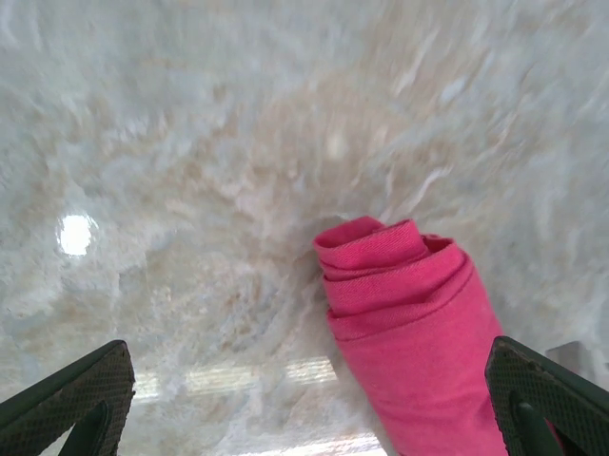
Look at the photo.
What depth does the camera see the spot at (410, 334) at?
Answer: Approximately 221 mm.
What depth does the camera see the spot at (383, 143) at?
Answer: Approximately 314 mm.
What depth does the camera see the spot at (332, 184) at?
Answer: Approximately 300 mm.
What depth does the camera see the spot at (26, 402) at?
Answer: Approximately 64 mm.
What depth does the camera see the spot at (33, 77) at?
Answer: Approximately 238 mm.
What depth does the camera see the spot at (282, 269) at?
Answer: Approximately 288 mm.
